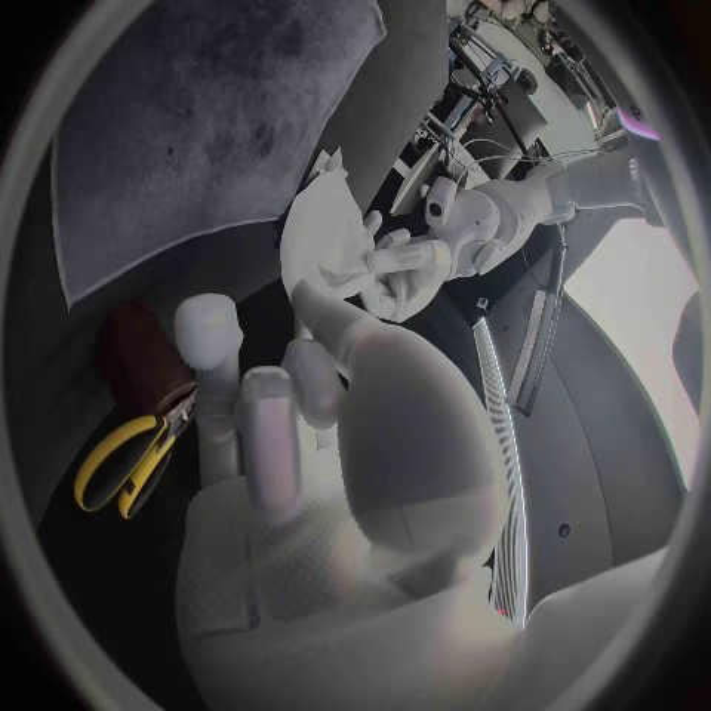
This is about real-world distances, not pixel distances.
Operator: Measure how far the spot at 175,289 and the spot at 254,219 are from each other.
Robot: 13.3 centimeters
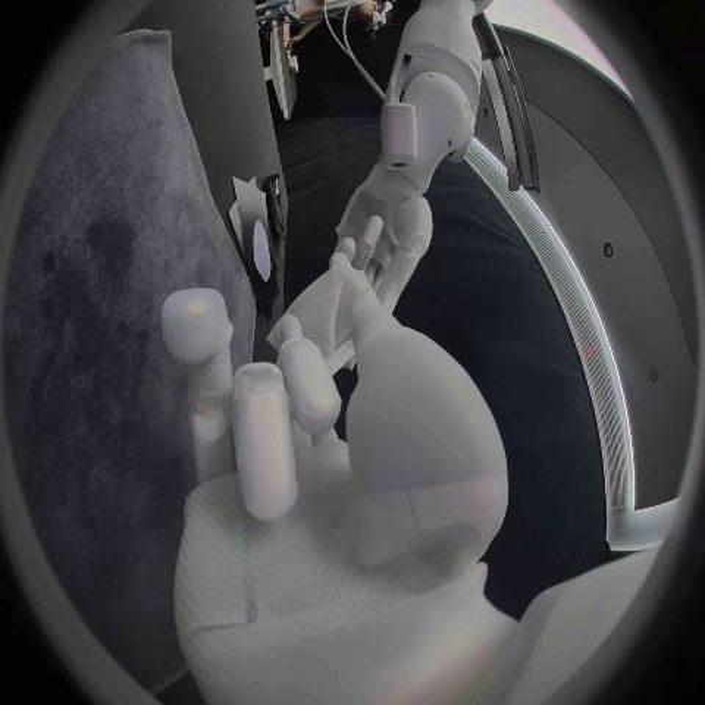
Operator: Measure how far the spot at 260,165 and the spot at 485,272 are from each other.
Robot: 113.5 centimeters
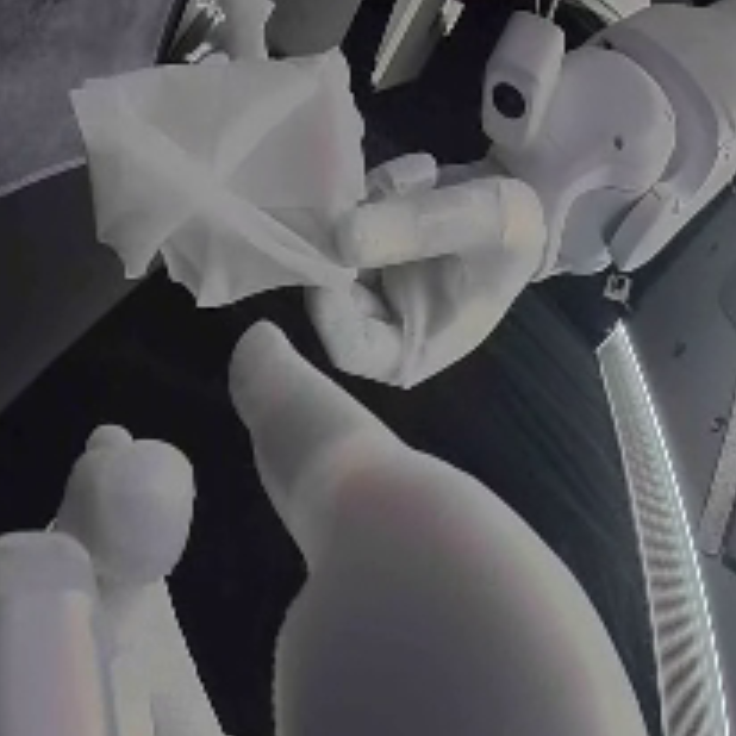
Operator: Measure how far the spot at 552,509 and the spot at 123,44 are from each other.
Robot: 158.1 centimeters
